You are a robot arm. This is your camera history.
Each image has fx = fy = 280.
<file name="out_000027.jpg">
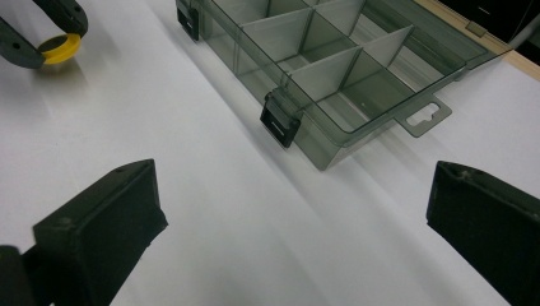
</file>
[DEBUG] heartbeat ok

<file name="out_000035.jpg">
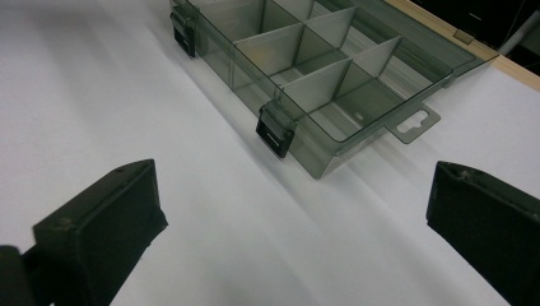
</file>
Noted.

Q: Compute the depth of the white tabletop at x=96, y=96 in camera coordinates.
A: That's 7.5 inches.
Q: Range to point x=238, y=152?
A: Depth: 7.1 inches.
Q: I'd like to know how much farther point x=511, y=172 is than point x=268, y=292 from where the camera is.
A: It's 2.8 inches farther away.
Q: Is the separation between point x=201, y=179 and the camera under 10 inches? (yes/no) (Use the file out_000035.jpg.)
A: Yes.
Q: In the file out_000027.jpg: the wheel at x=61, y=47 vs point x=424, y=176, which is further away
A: Farther: point x=424, y=176
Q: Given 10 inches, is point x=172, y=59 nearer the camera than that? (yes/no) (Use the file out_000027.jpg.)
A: Yes.
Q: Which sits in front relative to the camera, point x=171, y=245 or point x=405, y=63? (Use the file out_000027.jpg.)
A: Point x=171, y=245 is closest.
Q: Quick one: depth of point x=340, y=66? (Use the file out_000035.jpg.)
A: Somewhere near 7.4 inches.
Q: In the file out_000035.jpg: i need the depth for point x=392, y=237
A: It's about 6.3 inches away.
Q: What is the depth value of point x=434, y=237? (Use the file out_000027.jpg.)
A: Its depth is about 6.3 inches.
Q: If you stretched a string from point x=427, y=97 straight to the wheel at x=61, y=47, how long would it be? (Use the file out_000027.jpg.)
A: Just about 8.7 inches.
